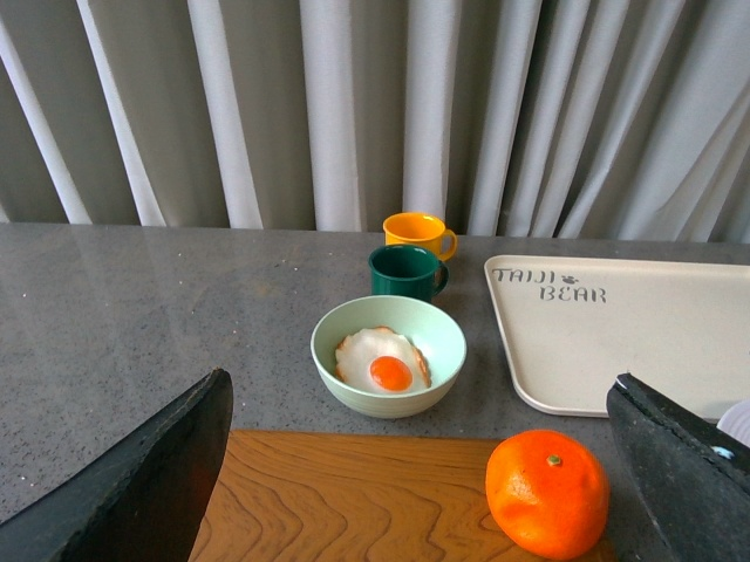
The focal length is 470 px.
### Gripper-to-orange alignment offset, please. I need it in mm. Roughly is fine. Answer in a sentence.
Move the gripper 89 millimeters right and 163 millimeters down.

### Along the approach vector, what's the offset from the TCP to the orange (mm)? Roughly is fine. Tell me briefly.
Looks like 91 millimeters.

